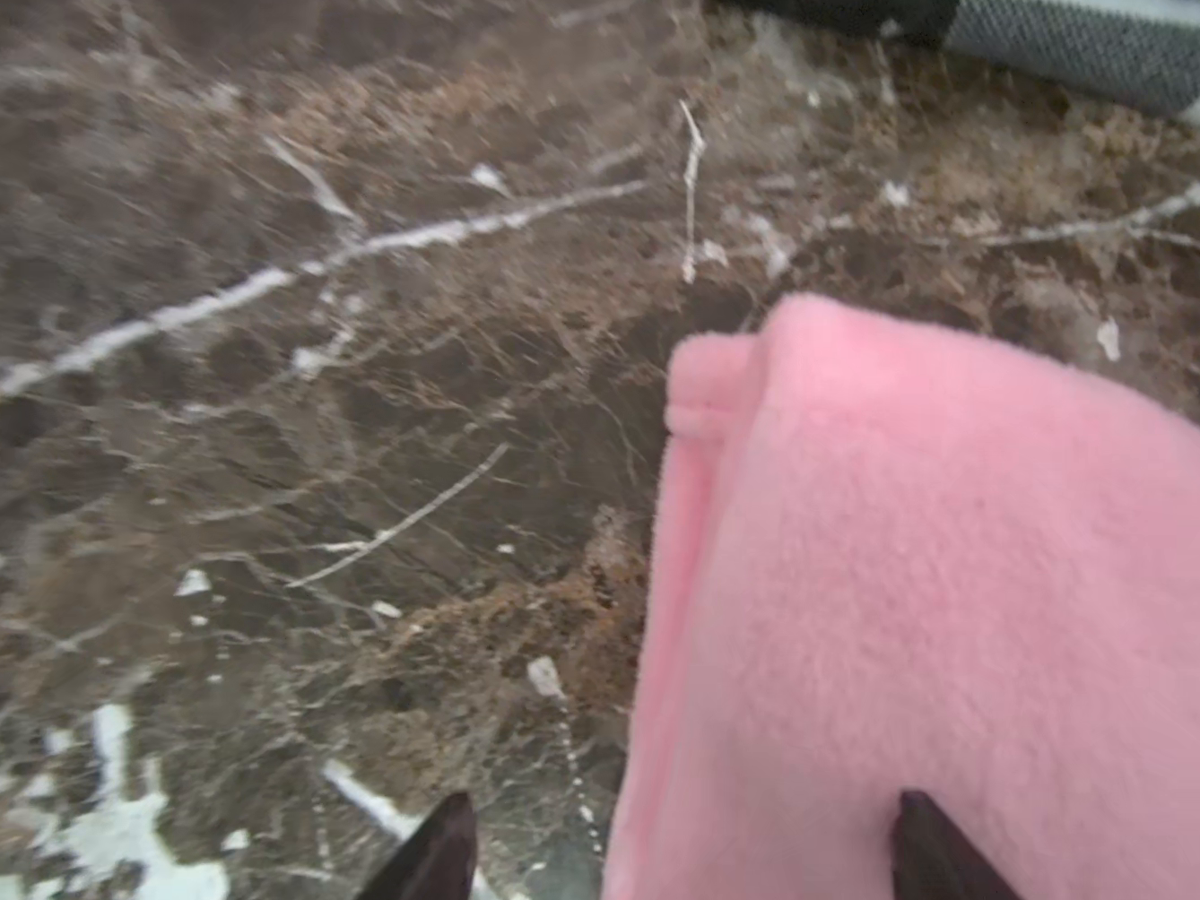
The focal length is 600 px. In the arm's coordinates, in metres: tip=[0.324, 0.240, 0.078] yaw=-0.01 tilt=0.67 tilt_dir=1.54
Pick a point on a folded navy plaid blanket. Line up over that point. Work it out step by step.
Folded navy plaid blanket: pixel (1133, 48)
Where the gripper would land: (680, 746)
Error right in the image ≈ 0.128 m
Error up in the image ≈ 0.184 m
Image right, in the arm's axes = (cos(yaw), sin(yaw)) = (cos(-0.01), sin(-0.01)) = (1.000, -0.010)
Image up, in the arm's axes = (-sin(yaw), cos(yaw)) = (0.010, 1.000)
Move = error right × image right + error up × image up = 0.128 × (1.000, -0.010) + 0.184 × (0.010, 1.000) = (0.130, 0.183) m
Goal = tip + move = (0.324, 0.240) + (0.130, 0.183) = (0.454, 0.423) m
Length of the move = √(0.130² + 0.183²) = 0.224 m
Lined up before the move (within 0.02 m)? 0.224 ≥ 0.02, so no
